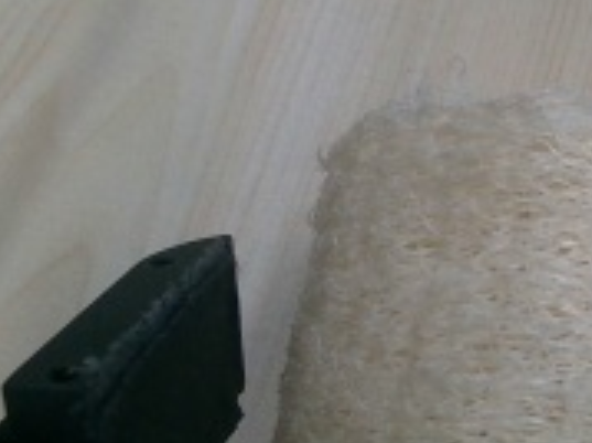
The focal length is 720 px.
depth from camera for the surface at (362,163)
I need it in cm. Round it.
Somewhere near 9 cm.

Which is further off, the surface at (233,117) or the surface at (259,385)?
The surface at (233,117) is the more distant one.

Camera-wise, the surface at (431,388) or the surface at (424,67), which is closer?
Closer: the surface at (431,388)

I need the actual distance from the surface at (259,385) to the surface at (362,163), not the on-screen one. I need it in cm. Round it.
I get 6 cm.

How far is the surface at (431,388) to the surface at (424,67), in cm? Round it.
The distance is about 10 cm.

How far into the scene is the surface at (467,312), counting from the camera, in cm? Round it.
About 7 cm from the camera.

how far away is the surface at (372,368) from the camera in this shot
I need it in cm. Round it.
Close to 7 cm.

